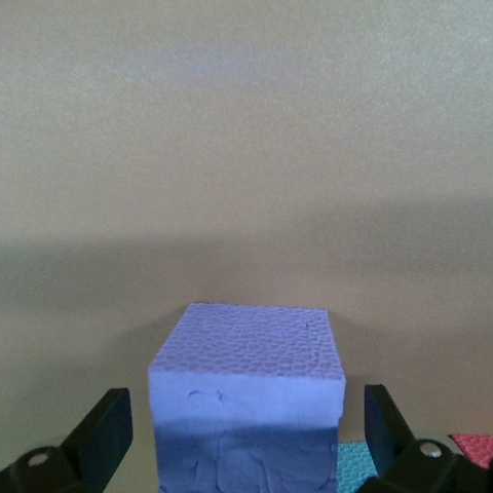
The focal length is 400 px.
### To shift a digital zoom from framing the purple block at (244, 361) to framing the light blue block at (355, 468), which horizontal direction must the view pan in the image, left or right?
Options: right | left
right

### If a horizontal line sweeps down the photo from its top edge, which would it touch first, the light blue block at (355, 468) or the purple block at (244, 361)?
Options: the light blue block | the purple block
the purple block

